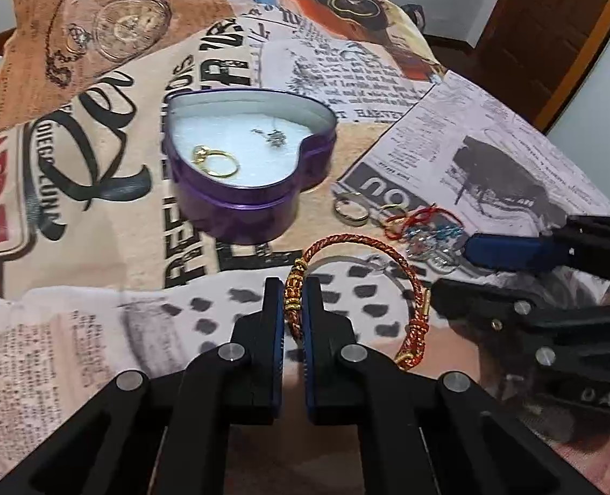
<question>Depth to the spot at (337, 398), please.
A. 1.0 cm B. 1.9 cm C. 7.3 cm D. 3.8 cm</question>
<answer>C. 7.3 cm</answer>
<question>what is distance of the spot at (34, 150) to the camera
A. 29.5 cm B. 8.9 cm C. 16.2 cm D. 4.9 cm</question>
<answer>C. 16.2 cm</answer>
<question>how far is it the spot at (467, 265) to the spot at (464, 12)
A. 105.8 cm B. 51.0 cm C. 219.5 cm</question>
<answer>C. 219.5 cm</answer>
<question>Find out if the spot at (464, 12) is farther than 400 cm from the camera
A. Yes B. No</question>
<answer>B. No</answer>
